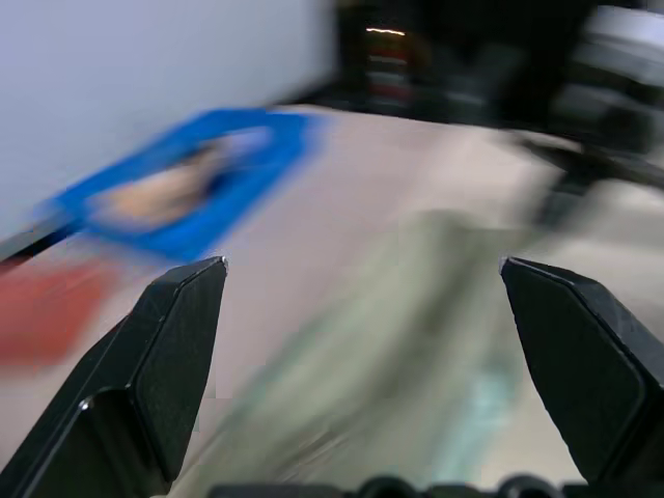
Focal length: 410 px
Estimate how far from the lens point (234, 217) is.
About 0.530 m.
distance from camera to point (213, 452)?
About 0.290 m.
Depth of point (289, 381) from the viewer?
About 0.329 m.
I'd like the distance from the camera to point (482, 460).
About 0.278 m.
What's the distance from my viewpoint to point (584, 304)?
About 0.073 m.
